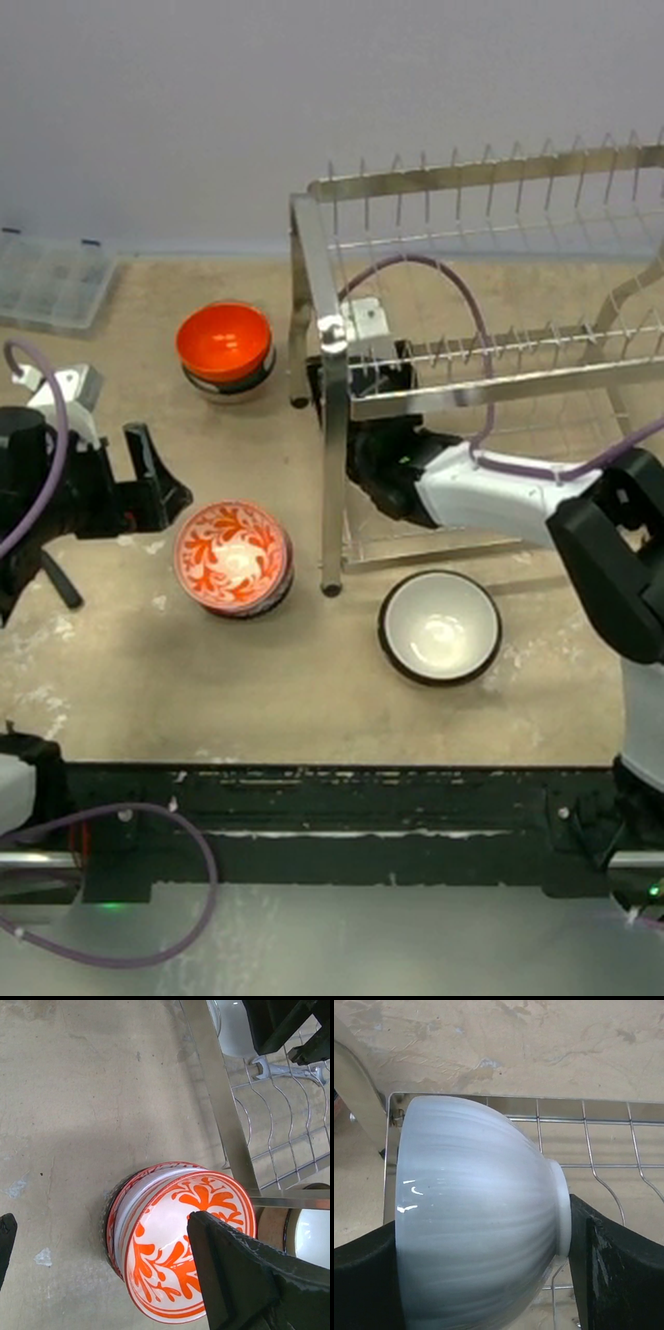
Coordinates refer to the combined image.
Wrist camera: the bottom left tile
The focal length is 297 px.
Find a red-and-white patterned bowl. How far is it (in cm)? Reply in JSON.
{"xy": [163, 1255], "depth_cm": 25.3}
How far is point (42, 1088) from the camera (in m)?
0.282
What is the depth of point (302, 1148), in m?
0.442
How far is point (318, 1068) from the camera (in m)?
0.465
